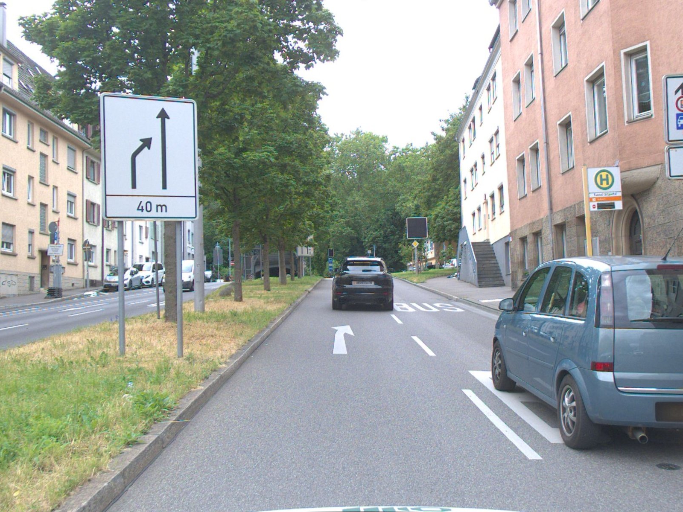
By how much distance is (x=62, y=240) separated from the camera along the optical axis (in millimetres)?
45032

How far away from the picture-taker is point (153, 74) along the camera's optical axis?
40.9 feet

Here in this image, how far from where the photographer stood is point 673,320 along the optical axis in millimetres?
4898

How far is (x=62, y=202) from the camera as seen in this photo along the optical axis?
148ft

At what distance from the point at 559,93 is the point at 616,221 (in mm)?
5831

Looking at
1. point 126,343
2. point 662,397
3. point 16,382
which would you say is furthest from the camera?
point 126,343

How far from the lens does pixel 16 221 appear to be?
1525 inches

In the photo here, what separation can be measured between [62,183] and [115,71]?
36.0 m

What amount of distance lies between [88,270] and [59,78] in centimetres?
3906

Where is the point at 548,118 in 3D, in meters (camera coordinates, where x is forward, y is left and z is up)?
(22.58, -6.84, 4.32)

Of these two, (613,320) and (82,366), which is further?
(82,366)

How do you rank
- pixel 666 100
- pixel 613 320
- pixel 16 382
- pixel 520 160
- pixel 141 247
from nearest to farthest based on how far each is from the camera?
1. pixel 613 320
2. pixel 16 382
3. pixel 666 100
4. pixel 520 160
5. pixel 141 247

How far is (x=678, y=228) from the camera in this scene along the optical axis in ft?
46.3

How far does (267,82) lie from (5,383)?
7.70m

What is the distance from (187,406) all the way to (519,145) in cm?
2200

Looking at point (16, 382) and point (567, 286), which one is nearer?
point (567, 286)

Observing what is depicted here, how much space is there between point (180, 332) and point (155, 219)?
3.80 metres

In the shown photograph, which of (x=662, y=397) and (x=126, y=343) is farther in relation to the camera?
(x=126, y=343)

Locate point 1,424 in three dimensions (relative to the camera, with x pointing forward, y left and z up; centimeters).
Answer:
(536, 260, -123)

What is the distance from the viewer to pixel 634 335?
195 inches

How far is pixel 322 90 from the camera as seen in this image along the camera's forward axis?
1233cm

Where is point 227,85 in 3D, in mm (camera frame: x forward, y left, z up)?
(14303, 2352, 3364)

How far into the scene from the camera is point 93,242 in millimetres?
50661
